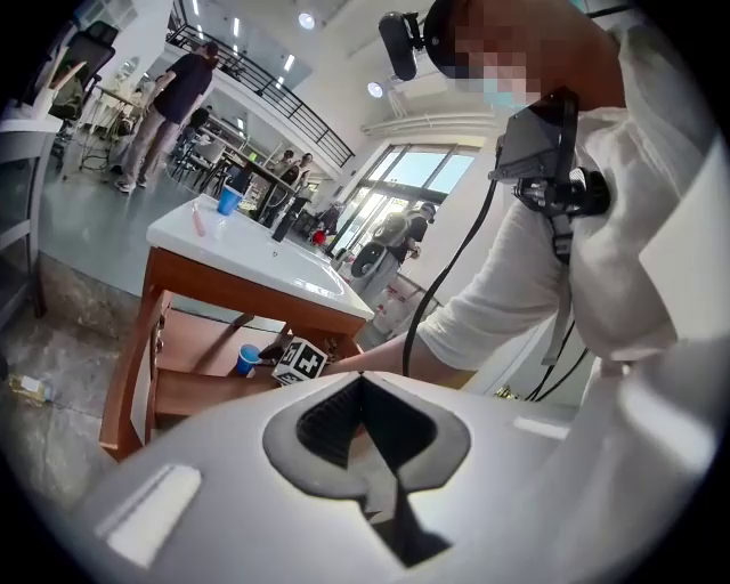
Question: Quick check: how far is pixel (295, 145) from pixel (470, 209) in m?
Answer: 5.19 m

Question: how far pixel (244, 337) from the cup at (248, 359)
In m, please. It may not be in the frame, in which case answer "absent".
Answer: 0.17 m

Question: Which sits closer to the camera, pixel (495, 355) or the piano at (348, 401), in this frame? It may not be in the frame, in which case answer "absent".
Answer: absent

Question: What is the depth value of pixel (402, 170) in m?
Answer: 4.16 m

